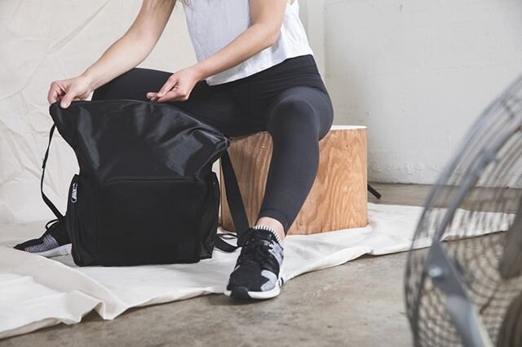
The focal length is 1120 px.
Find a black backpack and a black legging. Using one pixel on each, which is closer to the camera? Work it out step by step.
Black backpack: pixel (143, 184), depth ≈ 287.8 cm
Black legging: pixel (255, 112), depth ≈ 317.1 cm
Comparison: 287.8 < 317.1
Answer: black backpack
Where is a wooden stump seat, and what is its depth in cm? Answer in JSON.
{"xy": [326, 187], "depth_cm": 344.4}
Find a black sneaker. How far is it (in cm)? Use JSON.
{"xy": [257, 267], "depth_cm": 264.1}
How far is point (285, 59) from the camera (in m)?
3.141
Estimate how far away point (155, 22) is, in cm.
332.0
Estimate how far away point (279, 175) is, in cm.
279.1
